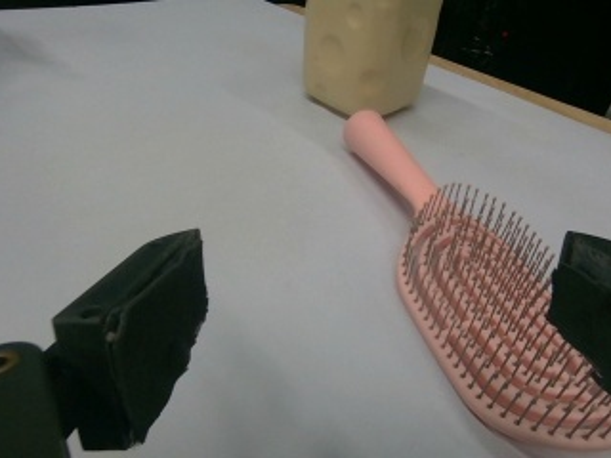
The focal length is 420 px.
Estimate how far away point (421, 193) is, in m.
0.225
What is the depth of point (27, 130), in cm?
27.3
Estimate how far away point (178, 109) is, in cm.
32.0
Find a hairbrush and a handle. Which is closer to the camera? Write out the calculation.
Hairbrush: pixel (474, 262), depth ≈ 19.7 cm
Handle: pixel (371, 140), depth ≈ 26.5 cm
Comparison: 19.7 < 26.5
Closer to the camera: hairbrush
